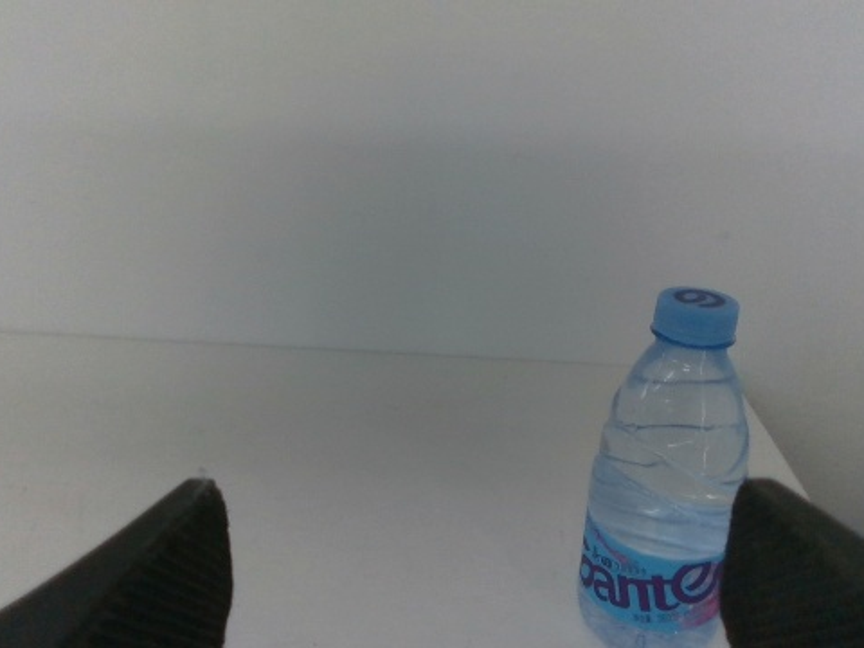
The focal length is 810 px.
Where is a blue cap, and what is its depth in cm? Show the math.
Pixel: (697, 314)
Endpoints: (656, 310), (734, 324)
Span in pixels = √((734 - 656)² + (324 - 310)²) = 79 px
Real span ≈ 2.9 cm
Distance = focal length × real span / span in pixels = 810 × 2.9 / 79 = 29.7 cm
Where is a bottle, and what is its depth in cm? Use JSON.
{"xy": [670, 467], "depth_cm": 32.7}
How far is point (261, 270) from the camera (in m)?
0.638
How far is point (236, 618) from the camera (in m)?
0.373
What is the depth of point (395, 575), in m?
0.407
